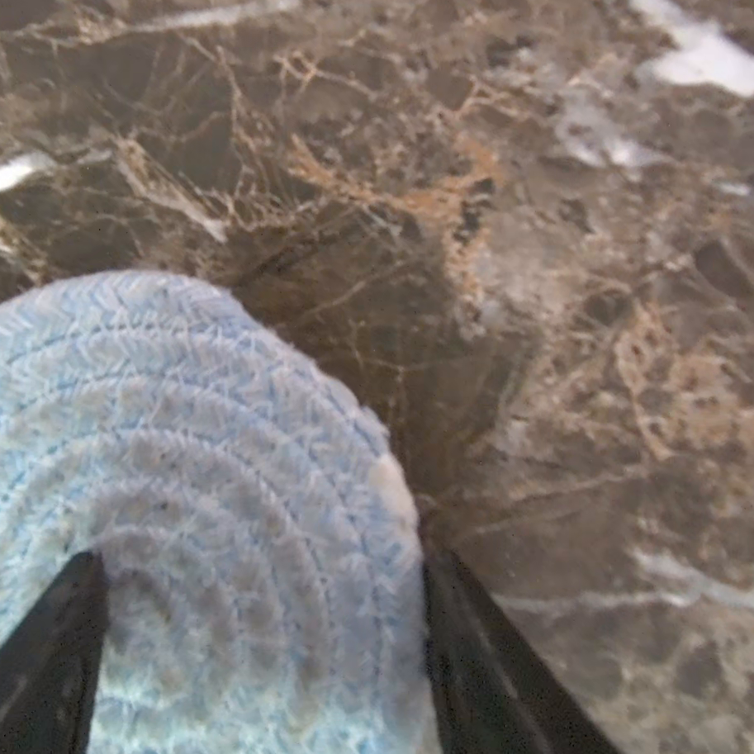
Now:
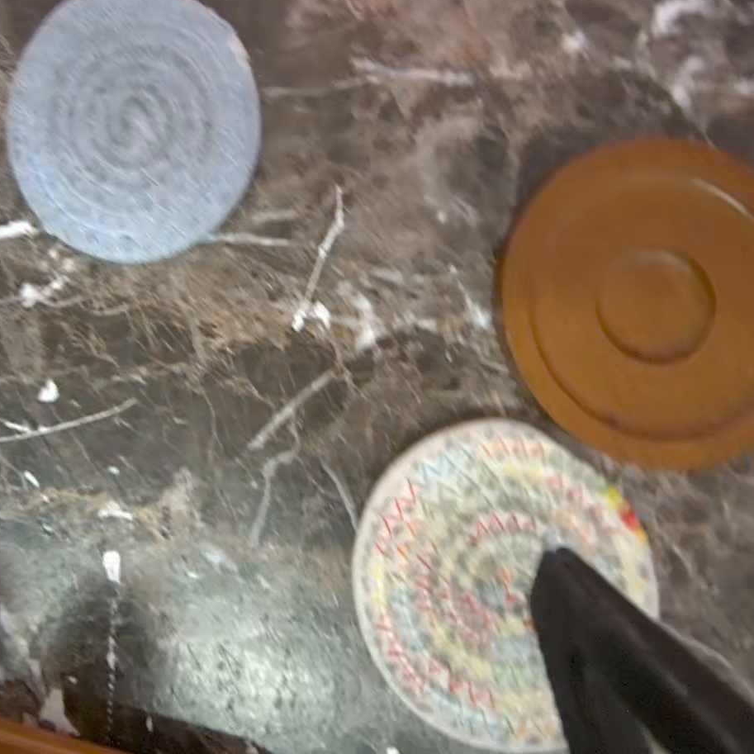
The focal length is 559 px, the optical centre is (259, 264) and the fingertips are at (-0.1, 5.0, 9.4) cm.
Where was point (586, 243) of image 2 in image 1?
out of view
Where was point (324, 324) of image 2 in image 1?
out of view
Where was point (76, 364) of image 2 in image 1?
out of view
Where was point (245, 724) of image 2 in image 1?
out of view
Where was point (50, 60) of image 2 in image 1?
out of view
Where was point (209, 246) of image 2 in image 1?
out of view
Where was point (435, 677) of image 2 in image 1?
out of view
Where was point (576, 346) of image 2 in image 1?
out of view
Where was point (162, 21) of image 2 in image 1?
[220, 399]
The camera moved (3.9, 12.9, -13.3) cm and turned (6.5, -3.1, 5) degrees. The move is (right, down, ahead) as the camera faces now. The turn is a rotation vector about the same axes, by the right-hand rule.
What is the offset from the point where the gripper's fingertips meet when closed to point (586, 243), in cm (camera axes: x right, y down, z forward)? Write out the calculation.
Same point in image 1: out of view, so can't triangulate
Depth ≈ 20.1 cm
Right of the camera = (x − centre x) × depth / focal length = (586 − 259) × 20.1 / 559 = 11.8 cm
Down from the camera = (y − centre y) × depth / focal length = (243 − 264) × 20.1 / 559 = -0.8 cm
From the fingertips = (right, down, depth) − fingertips = (11.8, -0.8, 20.1) − (-0.1, 5.0, 9.4) = (11.9, -5.8, 10.7) cm
Is that point where the fingertips would close? no
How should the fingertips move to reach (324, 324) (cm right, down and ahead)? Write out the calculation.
Same point in image 1: out of view, so can't triangulate
Depth ≈ 21.7 cm
Right of the camera = (x − centre x) × depth / focal length = (324 − 259) × 21.7 / 559 = 2.5 cm
Down from the camera = (y − centre y) × depth / focal length = (324 − 264) × 21.7 / 559 = 2.3 cm
From the fingertips = (right, down, depth) − fingertips = (2.5, 2.3, 21.7) − (-0.1, 5.0, 9.4) = (2.6, -2.7, 12.3) cm
Is that point where the fingertips would close? no
